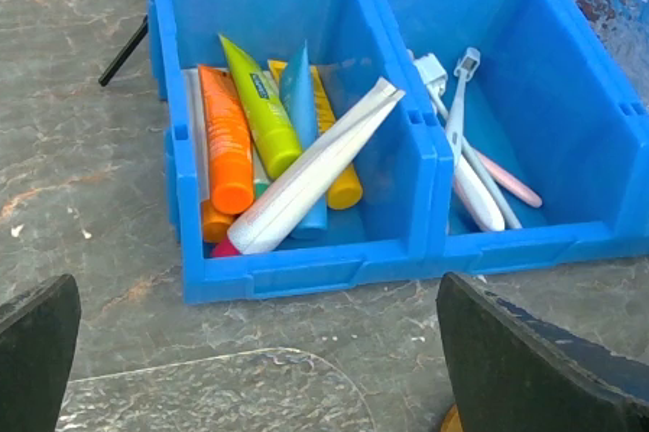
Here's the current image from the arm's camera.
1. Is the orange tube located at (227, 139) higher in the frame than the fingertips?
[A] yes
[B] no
A
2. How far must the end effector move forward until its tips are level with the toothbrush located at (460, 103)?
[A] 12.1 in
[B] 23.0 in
A
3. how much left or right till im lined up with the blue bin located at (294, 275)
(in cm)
right by 2.0 cm
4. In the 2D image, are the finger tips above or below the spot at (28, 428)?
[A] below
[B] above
B
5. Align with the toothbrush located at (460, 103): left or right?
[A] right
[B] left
A
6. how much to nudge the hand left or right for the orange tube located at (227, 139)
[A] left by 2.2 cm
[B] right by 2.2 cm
A
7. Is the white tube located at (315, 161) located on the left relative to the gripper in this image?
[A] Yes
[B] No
B
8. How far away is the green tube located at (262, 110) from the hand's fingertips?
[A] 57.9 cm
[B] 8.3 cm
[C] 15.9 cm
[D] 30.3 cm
D
